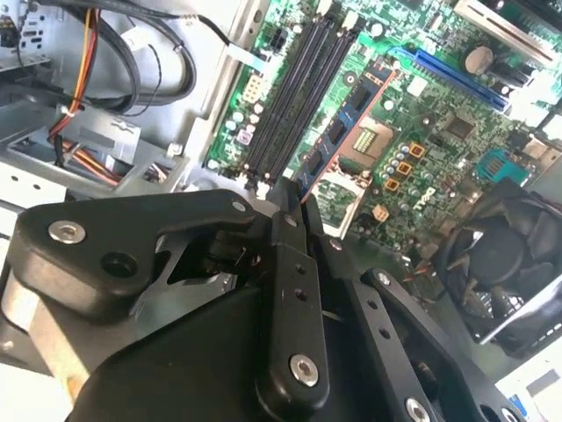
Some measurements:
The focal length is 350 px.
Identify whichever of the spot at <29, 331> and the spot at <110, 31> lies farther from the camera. spot at <110, 31>
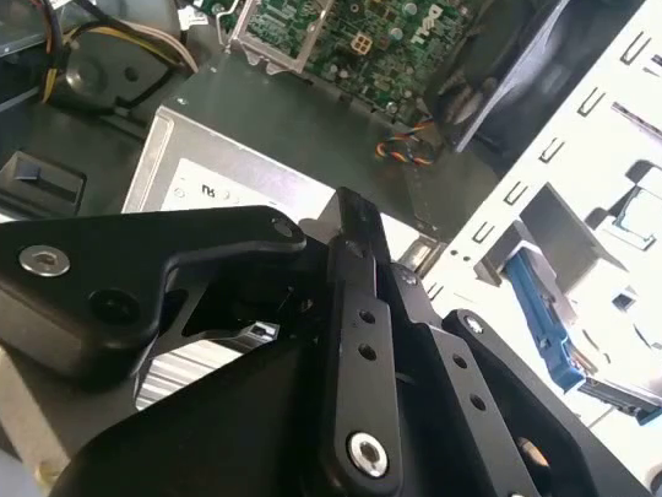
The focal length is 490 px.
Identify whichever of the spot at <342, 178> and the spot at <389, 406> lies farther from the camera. spot at <342, 178>
